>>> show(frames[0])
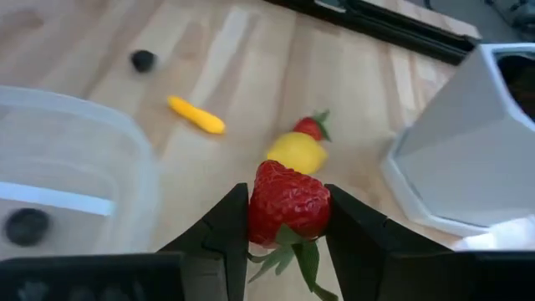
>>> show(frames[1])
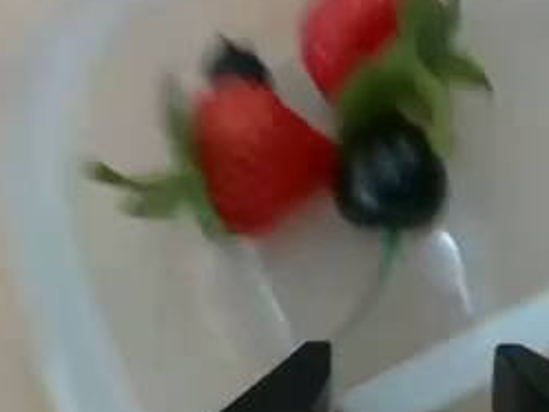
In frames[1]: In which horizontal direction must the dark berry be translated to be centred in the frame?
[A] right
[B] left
[B]
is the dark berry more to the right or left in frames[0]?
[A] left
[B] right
[A]
